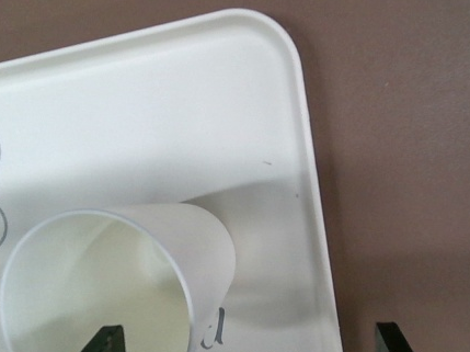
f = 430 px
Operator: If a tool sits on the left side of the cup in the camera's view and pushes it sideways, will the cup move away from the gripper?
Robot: No.
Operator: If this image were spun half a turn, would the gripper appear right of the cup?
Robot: No.
